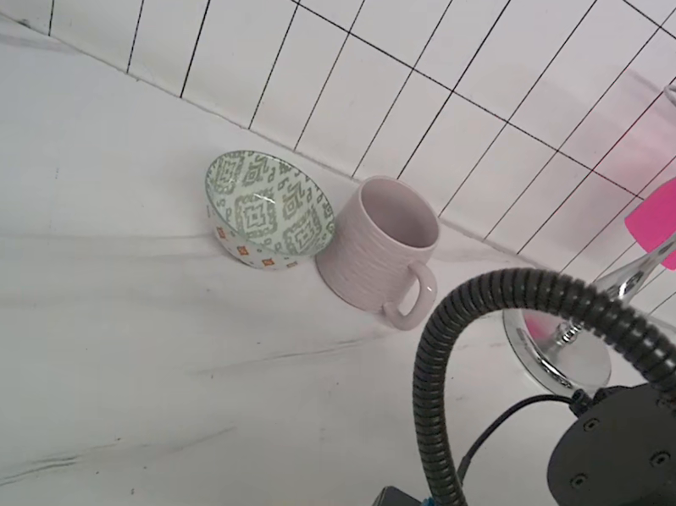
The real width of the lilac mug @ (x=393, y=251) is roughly 93 mm.
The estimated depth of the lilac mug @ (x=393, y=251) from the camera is 498 mm.
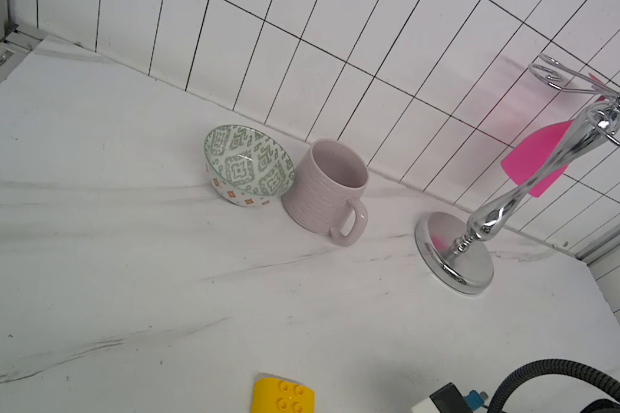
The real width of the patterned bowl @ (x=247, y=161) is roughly 111 mm.
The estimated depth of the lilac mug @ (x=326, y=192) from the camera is 495 mm.
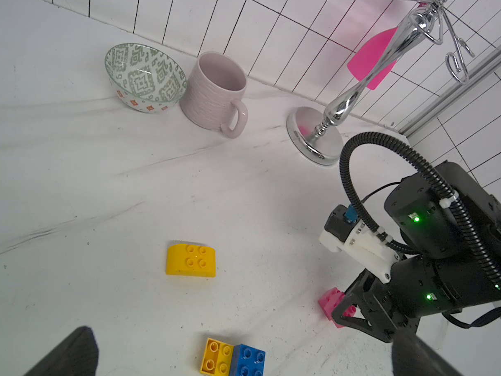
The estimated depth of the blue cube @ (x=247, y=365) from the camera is 297 mm.
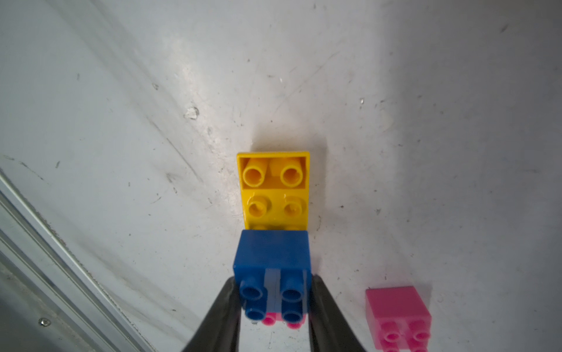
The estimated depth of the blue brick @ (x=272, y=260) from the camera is 82 mm.
